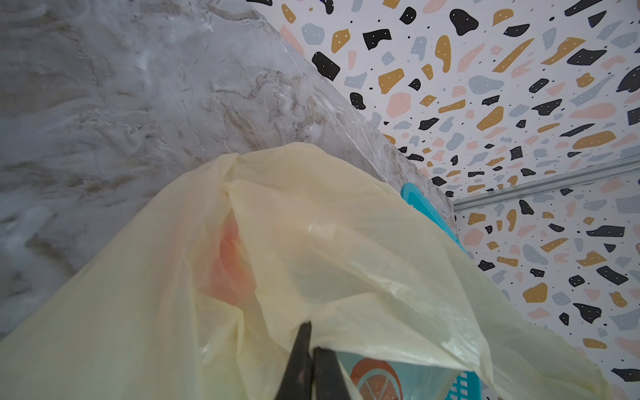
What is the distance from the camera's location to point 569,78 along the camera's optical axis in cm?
39.7

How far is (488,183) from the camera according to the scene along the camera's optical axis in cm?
69.7

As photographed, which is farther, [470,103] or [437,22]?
[470,103]

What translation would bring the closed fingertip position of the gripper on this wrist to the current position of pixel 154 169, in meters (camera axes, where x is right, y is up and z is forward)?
(-0.149, 0.086, 0.113)

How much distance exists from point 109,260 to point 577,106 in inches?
29.99

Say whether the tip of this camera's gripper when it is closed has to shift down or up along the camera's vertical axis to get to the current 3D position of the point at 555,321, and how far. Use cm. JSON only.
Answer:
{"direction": "down", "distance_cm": 21.5}

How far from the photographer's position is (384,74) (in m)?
0.430

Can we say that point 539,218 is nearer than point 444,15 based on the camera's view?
No

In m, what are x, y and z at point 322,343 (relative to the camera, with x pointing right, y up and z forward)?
(0.002, -0.044, 0.079)

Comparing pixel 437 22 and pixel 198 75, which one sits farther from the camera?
pixel 437 22

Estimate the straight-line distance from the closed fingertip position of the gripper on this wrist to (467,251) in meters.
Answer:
0.840

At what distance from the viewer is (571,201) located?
61.3 centimetres

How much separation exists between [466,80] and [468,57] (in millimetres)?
44

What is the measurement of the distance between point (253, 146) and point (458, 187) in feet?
2.322

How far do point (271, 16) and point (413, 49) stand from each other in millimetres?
243

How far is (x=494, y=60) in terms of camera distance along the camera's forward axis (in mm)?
387

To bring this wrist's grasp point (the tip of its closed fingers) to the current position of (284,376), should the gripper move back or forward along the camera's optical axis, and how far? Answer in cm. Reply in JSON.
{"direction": "back", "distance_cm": 2.8}

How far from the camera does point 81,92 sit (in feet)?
0.605

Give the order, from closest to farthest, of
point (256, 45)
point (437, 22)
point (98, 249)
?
1. point (98, 249)
2. point (256, 45)
3. point (437, 22)

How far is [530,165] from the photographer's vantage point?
60.5 centimetres

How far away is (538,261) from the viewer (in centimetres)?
62.6

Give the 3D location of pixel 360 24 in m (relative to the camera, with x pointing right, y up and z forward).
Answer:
(0.072, 0.280, 0.360)

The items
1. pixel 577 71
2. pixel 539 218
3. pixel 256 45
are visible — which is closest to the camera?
pixel 256 45

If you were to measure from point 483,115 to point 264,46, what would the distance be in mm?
469

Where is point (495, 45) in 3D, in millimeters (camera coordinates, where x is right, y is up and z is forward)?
(294, 252, 366)

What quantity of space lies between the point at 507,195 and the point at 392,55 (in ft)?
1.969

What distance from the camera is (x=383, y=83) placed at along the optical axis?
44.5 cm
